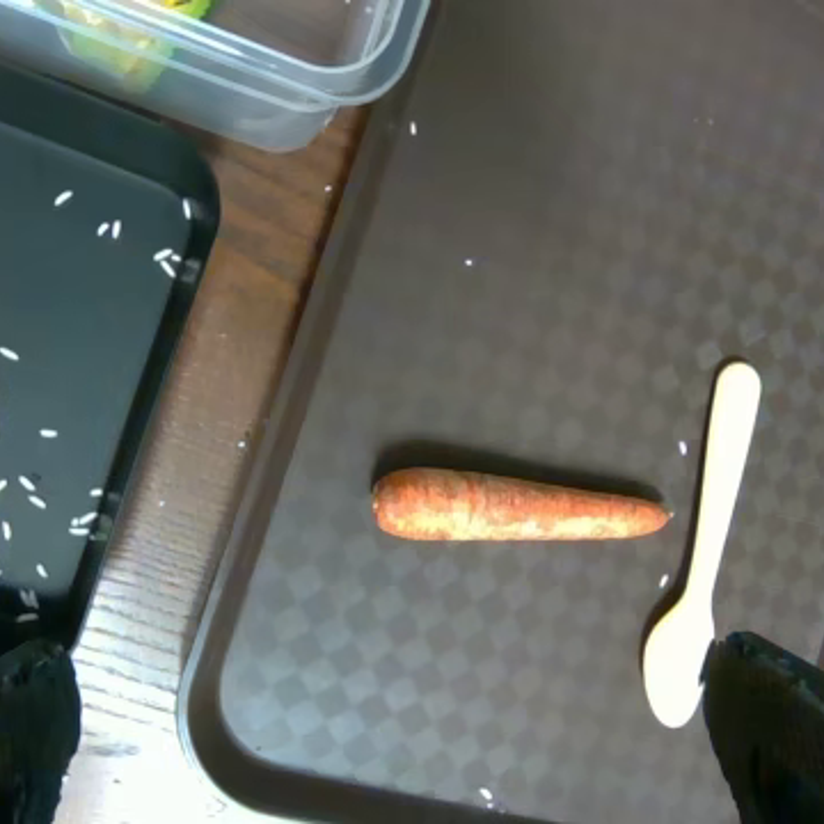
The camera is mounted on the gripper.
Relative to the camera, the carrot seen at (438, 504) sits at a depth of 28 cm.
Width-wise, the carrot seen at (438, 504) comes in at 2 cm.
